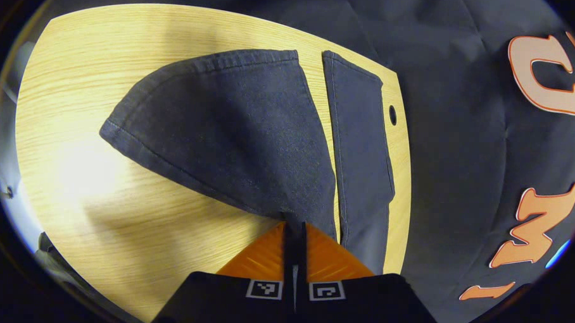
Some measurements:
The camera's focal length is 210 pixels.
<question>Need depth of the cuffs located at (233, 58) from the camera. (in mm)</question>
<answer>Roughly 161 mm</answer>
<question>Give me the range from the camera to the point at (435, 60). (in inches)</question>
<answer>Roughly 17.1 in</answer>
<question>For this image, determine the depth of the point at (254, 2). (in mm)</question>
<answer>Roughly 475 mm</answer>
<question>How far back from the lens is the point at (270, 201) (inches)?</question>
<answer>Roughly 7.6 in</answer>
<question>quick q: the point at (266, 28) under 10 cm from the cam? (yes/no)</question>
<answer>No</answer>
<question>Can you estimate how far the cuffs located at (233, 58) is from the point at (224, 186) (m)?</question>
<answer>Roughly 0.132 m</answer>
